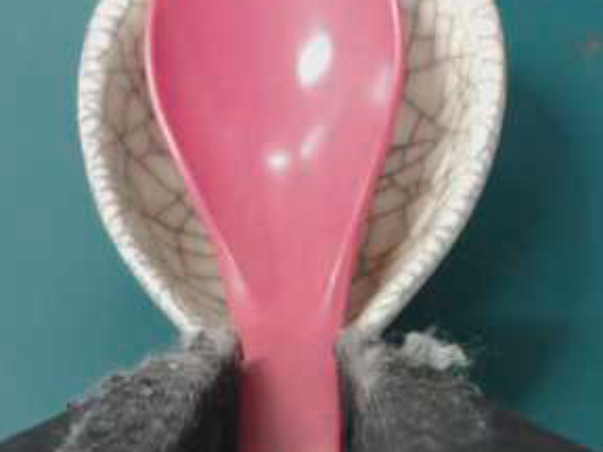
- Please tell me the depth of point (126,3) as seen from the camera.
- The camera is 8.2 inches from point (126,3).
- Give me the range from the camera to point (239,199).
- Estimated at 7.2 inches.
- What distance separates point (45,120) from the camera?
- Estimated at 9.2 inches.
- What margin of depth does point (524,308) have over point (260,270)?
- 1.2 inches, approximately.
